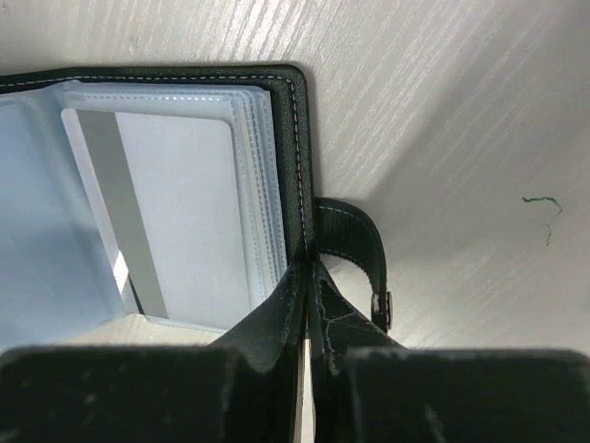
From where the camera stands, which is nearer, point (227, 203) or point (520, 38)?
point (520, 38)

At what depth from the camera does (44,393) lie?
3.3 cm

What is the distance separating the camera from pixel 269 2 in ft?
0.36

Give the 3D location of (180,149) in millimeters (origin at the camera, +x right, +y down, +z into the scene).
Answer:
(-34, -22, 130)

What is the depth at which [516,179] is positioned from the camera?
11.4cm

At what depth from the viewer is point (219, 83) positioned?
122mm

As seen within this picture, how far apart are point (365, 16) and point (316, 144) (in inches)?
1.45

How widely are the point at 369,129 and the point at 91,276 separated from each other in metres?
0.12

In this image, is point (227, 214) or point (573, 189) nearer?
point (573, 189)

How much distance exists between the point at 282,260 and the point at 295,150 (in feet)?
0.13

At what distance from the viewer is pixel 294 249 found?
5.58 inches

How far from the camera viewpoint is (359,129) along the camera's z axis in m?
0.12

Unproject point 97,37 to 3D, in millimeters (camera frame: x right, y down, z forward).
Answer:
(-58, -54, 129)

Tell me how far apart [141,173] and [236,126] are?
1.50 inches

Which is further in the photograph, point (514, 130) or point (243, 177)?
point (243, 177)

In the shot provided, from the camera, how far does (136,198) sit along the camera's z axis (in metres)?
0.14

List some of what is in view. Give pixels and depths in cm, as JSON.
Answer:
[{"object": "greyish credit card", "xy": [172, 220], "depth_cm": 14.5}, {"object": "stud", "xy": [389, 310], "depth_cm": 15.1}]

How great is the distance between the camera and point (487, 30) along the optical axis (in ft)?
0.32
